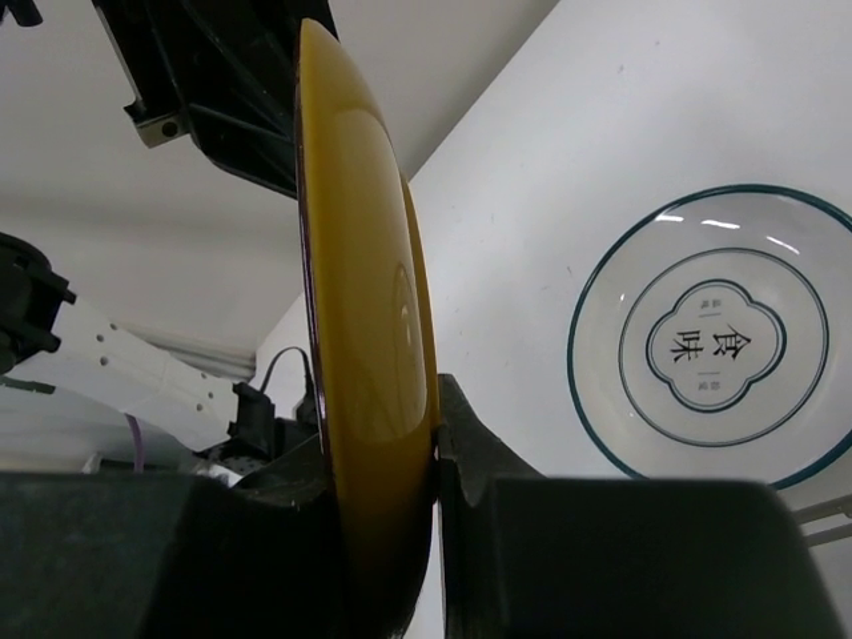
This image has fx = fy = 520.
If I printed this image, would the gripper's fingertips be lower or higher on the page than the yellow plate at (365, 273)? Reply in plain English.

The gripper's fingertips are lower in the image.

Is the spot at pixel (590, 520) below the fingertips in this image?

Yes.

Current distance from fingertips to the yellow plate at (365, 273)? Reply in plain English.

The separation between the fingertips and the yellow plate at (365, 273) measures 0.074 m.

